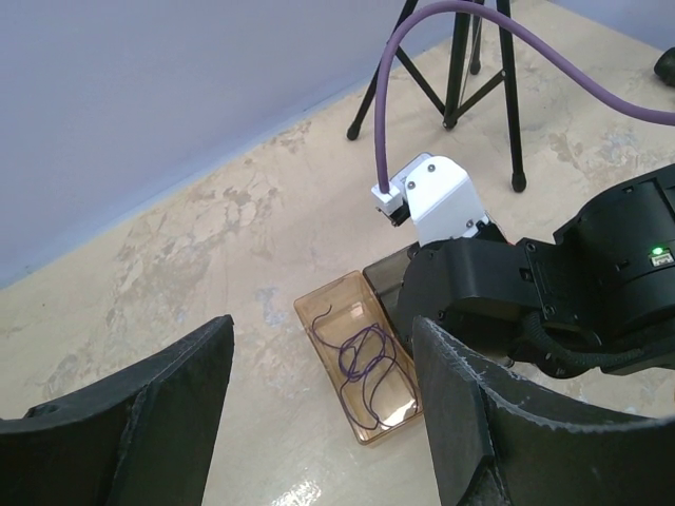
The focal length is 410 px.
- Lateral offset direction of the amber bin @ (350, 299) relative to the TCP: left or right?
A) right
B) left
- A
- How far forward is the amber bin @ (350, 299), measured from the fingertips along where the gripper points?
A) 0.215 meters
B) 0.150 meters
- A
